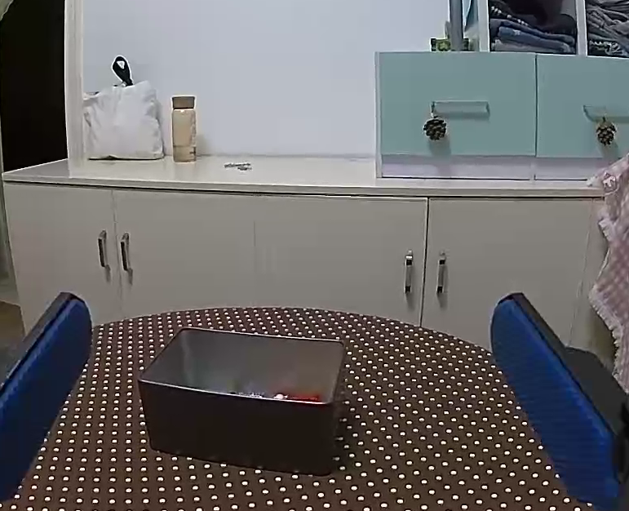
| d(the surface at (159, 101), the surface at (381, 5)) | 76.0 cm |
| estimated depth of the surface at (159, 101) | 151.2 cm |
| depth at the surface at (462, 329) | 109.3 cm |
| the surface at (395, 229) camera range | 105.4 cm |
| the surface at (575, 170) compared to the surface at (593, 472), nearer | the surface at (593, 472) |
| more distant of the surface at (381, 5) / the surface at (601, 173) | the surface at (381, 5) |
